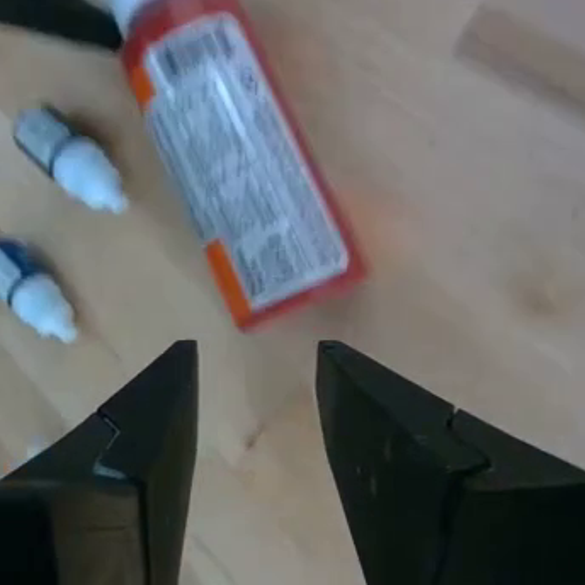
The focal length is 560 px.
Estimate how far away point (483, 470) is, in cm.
6.1
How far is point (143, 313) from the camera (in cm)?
18.7
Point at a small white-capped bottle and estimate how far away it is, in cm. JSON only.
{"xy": [22, 284], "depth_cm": 20.0}
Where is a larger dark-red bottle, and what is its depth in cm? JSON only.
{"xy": [283, 255], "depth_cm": 11.7}
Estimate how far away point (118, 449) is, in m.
0.065
